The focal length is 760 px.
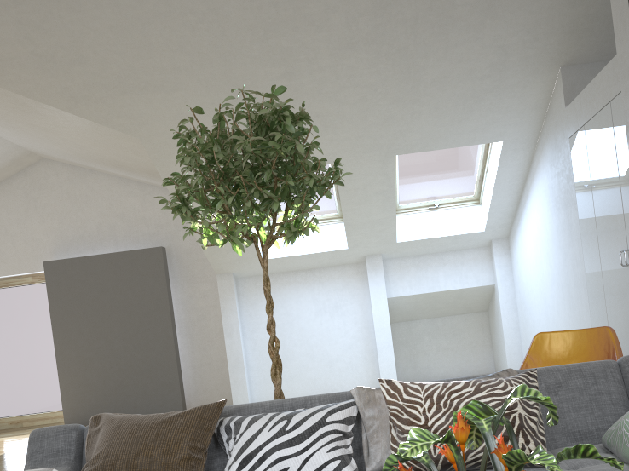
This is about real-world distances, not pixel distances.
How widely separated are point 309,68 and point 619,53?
2.47 metres

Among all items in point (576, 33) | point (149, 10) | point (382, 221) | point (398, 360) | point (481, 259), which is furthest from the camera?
point (398, 360)

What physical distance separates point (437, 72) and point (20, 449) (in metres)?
5.92

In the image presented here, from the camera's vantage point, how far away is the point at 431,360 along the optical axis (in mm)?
10110

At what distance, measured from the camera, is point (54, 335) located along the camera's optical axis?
402 inches

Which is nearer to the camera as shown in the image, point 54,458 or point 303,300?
point 54,458

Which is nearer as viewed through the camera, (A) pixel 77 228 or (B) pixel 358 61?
(B) pixel 358 61

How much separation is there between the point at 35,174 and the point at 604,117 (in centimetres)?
794

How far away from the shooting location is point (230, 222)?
11.4 feet

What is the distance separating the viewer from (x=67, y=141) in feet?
27.5

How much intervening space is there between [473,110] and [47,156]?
240 inches

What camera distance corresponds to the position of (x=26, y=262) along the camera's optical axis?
10660mm

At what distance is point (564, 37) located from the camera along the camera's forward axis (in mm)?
6183

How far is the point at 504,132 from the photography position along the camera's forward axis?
7257 mm

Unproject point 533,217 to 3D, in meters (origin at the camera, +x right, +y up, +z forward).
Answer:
(2.29, 0.19, 7.90)

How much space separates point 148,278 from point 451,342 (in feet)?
13.6

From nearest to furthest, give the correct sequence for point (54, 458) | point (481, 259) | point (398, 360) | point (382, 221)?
point (54, 458) → point (382, 221) → point (481, 259) → point (398, 360)

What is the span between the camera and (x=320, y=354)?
370 inches

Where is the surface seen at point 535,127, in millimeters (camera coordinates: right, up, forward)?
(2089, 1014, 7226)

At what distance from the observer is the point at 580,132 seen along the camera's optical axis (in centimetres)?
608

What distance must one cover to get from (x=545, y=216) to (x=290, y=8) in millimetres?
3294

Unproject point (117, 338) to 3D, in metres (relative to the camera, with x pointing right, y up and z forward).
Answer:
(-2.63, -1.38, 10.14)
